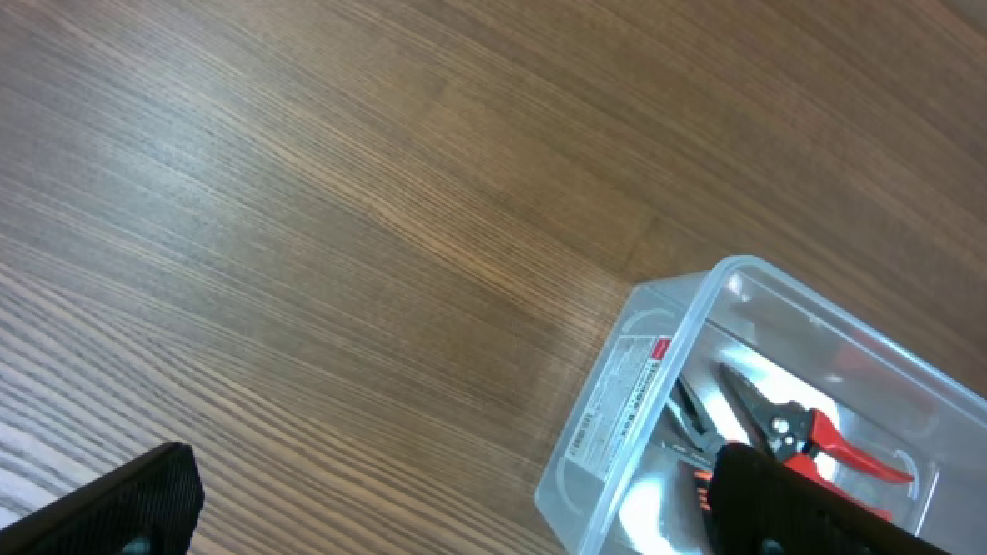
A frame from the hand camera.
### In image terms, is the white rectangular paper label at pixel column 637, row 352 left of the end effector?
no

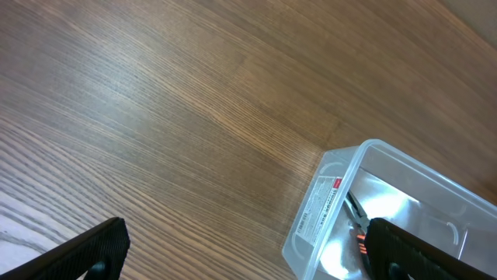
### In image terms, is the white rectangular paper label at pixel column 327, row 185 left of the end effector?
no

